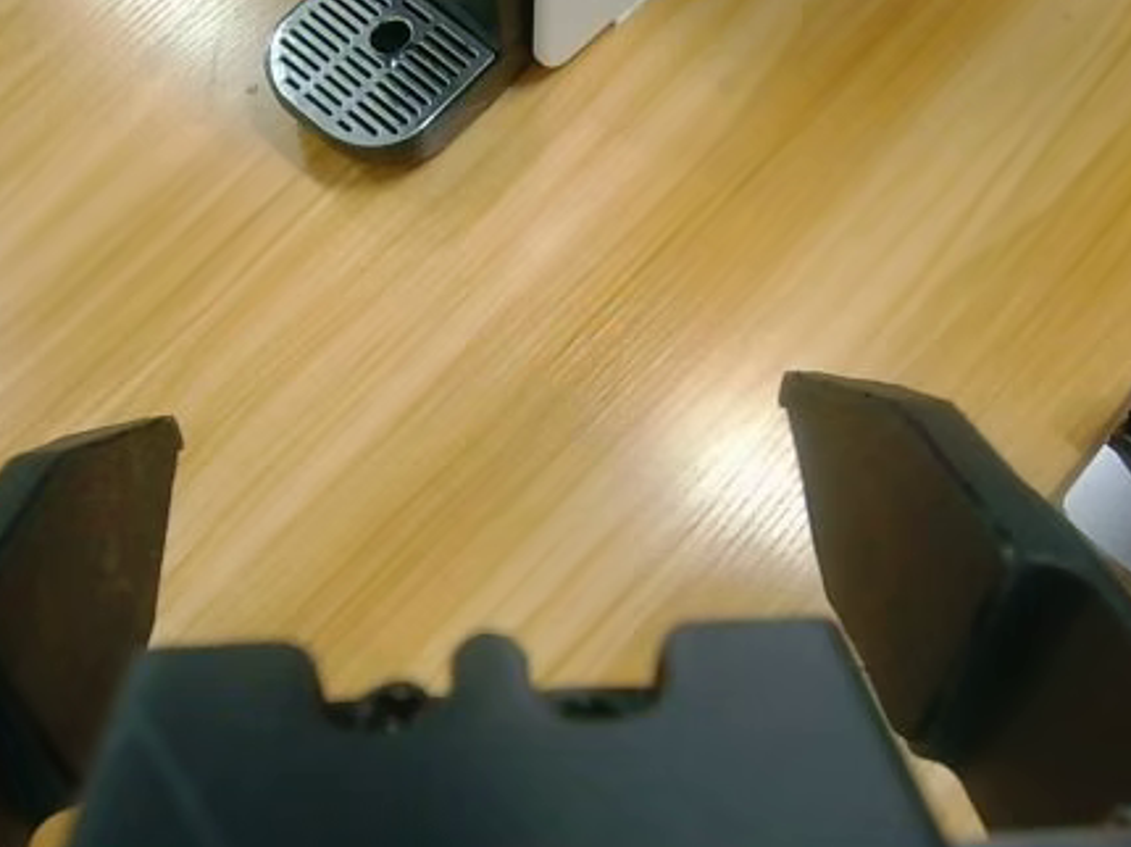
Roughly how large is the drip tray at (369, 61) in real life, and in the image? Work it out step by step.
Actual size ≈ 8.7 cm
Edge pixels: (295, 8), (456, 127)
Size in pixels = √((456 − 295)² + (127 − 8)²) = 200 px
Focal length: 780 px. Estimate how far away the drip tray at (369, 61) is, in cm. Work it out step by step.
Depth = focal length × actual size ÷ size in pixels = 780 × 8.7 ÷ 200 = 33.9 cm
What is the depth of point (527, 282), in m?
0.330
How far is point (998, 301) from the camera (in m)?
0.321
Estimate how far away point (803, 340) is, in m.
0.320
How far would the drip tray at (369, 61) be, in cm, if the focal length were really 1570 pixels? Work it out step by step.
Depth = focal length × actual size ÷ size in pixels = 1570 × 8.7 ÷ 200 = 68.3 cm
